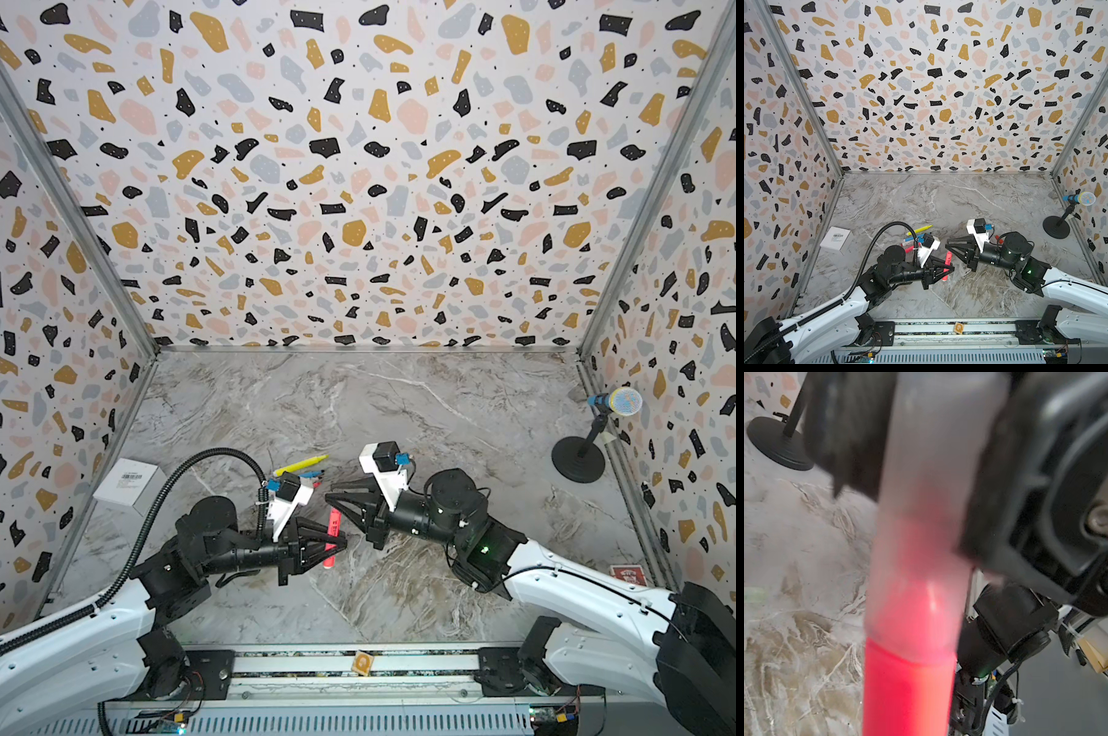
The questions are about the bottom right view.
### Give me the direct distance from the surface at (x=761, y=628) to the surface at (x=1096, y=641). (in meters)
Going straight from the surface at (x=761, y=628) to the surface at (x=1096, y=641) covers 0.687m.

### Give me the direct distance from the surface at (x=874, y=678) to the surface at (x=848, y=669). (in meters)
Going straight from the surface at (x=874, y=678) to the surface at (x=848, y=669) covers 0.318m.

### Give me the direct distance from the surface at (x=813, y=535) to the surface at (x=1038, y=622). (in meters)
Going straight from the surface at (x=813, y=535) to the surface at (x=1038, y=622) covers 0.307m.

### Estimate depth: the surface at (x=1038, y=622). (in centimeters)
The surface at (x=1038, y=622) is at a depth of 38.7cm.

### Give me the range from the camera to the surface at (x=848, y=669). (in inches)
The surface at (x=848, y=669) lies at roughly 13.7in from the camera.

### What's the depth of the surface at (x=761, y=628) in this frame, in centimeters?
Along the camera's viewing axis, the surface at (x=761, y=628) is 31.6cm out.

